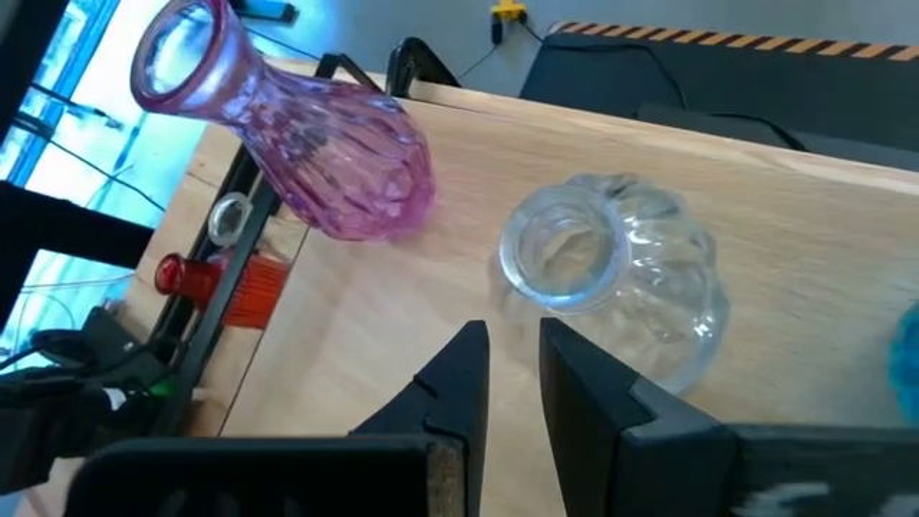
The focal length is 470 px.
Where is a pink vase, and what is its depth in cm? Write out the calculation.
Pixel: (333, 138)
Edges: (143, 40), (428, 206)
Span in pixels = √((428 − 143)² + (206 − 40)²) = 330 px
True span ≈ 11.1 cm
Depth = focal length × true span / span in pixels = 470 × 11.1 / 330 = 15.8 cm
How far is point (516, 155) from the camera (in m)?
0.199
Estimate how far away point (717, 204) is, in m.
0.160
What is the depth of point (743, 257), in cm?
15.3
